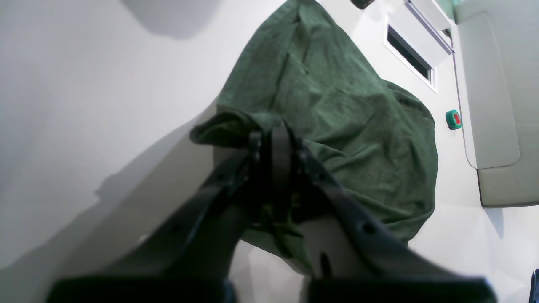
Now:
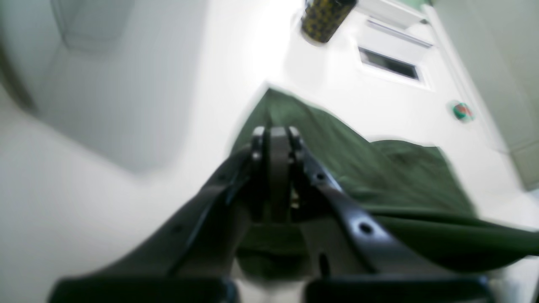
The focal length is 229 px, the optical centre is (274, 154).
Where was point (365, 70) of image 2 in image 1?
[389, 48]
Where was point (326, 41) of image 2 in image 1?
[362, 7]
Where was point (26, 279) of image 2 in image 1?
out of view
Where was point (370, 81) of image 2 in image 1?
[390, 58]
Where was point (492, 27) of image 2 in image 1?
[500, 59]
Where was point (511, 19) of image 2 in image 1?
[519, 57]
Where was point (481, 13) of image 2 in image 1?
[496, 44]
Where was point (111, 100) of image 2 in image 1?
out of view
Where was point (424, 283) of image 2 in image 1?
on the gripper
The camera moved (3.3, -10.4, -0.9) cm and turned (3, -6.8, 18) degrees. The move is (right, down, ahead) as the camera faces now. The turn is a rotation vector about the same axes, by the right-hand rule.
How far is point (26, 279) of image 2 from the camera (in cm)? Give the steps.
Same point in image 1: out of view, so can't triangulate
Depth by eye: about 22.2 cm
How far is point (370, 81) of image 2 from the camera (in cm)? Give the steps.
Same point in image 1: (390, 58)
Lens distortion: small
Without the rotation = (390, 58) rotated by (-3, 6.8, -18) degrees = (387, 30)
Shift in y = 30 - 81 = -51 px
Pixels from centre = 30 - 154 = -124 px
Depth = (focal length * move down - pixels from centre * move ahead) / shift = (229 * (-10.4) - (-124) * (-0.9)) / (-51) = (-2381.6 - 111.6) / (-51) = -2493.2 / (-51) = 48.9 cm
